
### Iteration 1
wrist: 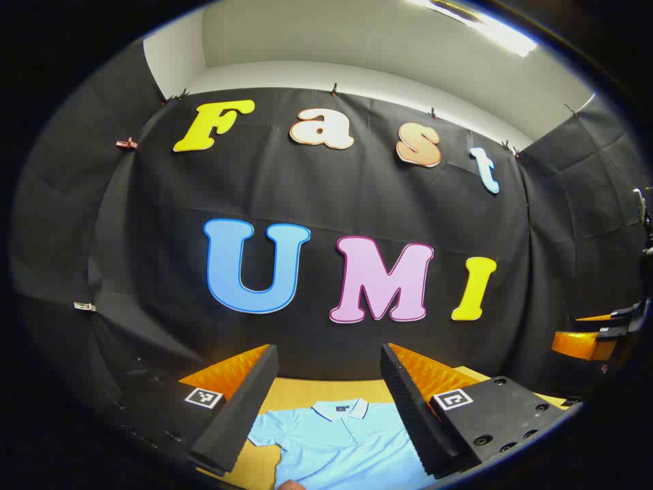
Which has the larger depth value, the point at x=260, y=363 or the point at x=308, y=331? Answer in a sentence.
Of the two, the point at x=260, y=363 and the point at x=308, y=331, the farther is the point at x=308, y=331.
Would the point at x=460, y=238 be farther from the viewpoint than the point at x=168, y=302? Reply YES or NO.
YES
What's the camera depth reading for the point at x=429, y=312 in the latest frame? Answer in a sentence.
Seen from the camera, the point at x=429, y=312 in the latest frame lies at a depth of 70.1 cm.

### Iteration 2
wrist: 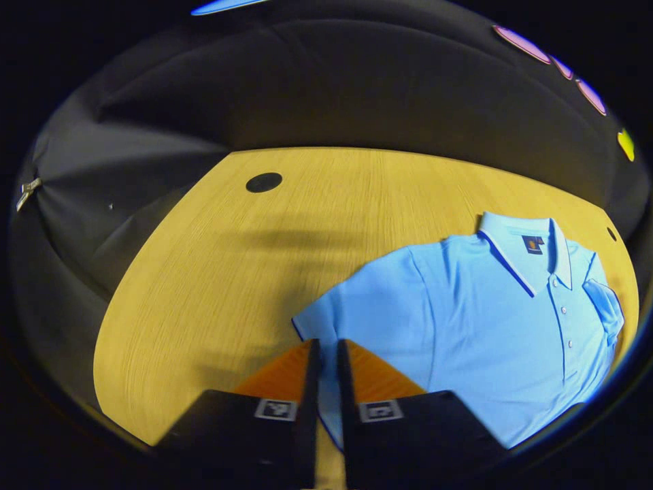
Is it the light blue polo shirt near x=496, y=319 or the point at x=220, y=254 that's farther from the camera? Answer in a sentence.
Comparing the light blue polo shirt near x=496, y=319 with the point at x=220, y=254, the object at greater depth is the point at x=220, y=254.
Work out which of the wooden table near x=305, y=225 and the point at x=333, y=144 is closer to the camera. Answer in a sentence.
Between the wooden table near x=305, y=225 and the point at x=333, y=144, the lens is nearest to the wooden table near x=305, y=225.
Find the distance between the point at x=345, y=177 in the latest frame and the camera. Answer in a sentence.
The point at x=345, y=177 in the latest frame is at a depth of 28.5 cm.
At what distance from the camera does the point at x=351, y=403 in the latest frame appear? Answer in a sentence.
Judging by eye, the point at x=351, y=403 in the latest frame is 6.9 cm from the camera.
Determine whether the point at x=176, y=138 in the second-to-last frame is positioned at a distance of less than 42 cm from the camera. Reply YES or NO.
NO
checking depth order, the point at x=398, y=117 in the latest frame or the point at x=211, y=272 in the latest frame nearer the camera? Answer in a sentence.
Between the point at x=398, y=117 in the latest frame and the point at x=211, y=272 in the latest frame, the lens is nearest to the point at x=211, y=272 in the latest frame.
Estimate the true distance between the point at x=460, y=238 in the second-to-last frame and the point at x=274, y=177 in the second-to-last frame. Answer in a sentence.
The distance separating the point at x=460, y=238 in the second-to-last frame and the point at x=274, y=177 in the second-to-last frame is roughly 71.6 cm.
